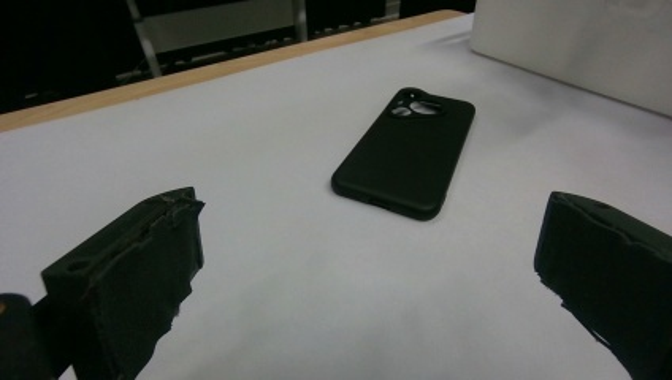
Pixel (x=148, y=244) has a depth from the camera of 6.6 cm.
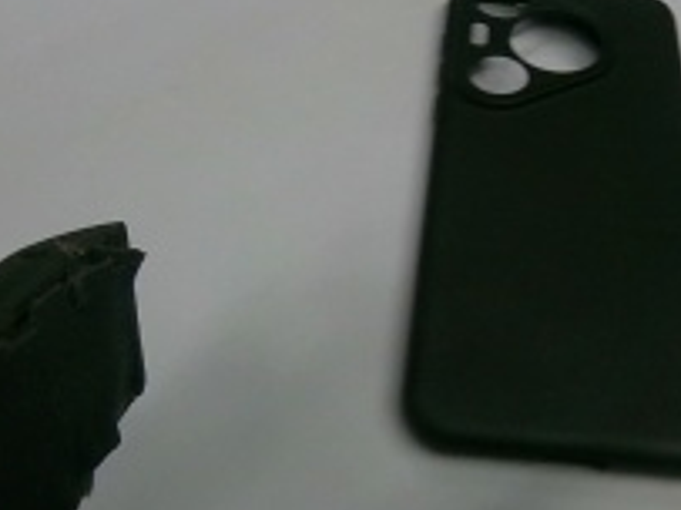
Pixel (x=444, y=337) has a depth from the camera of 17.2 cm.
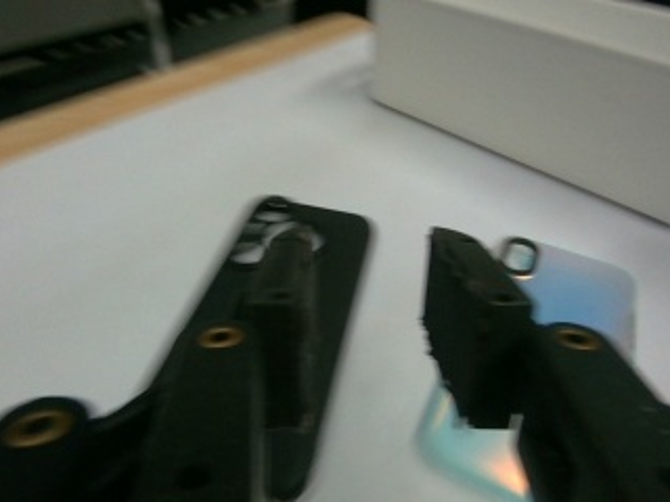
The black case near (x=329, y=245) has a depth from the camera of 25.2 cm.
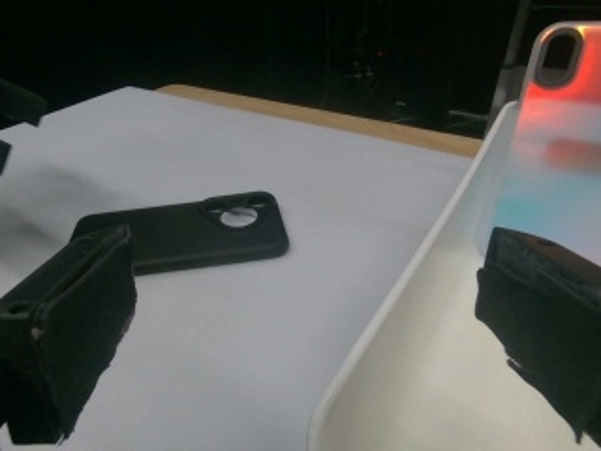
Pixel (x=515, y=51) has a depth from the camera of 149.4 cm.
